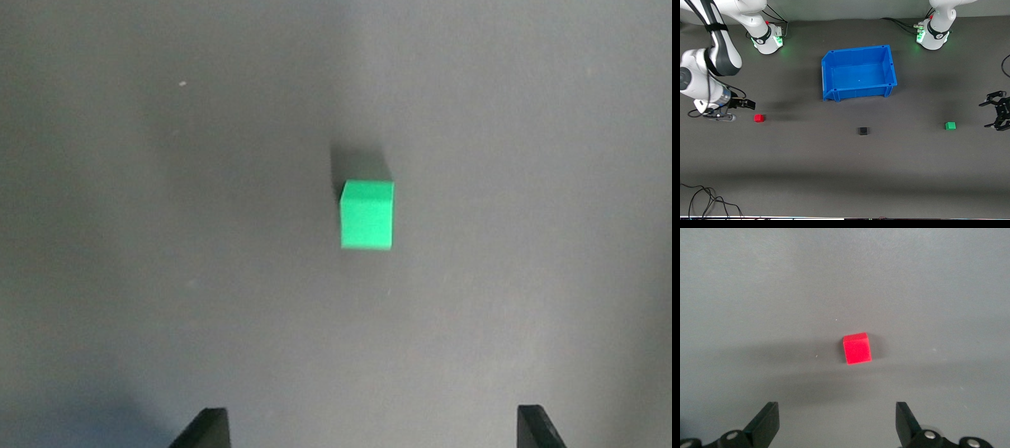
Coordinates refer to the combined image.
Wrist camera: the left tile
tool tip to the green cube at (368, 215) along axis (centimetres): 17.1
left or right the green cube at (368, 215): left
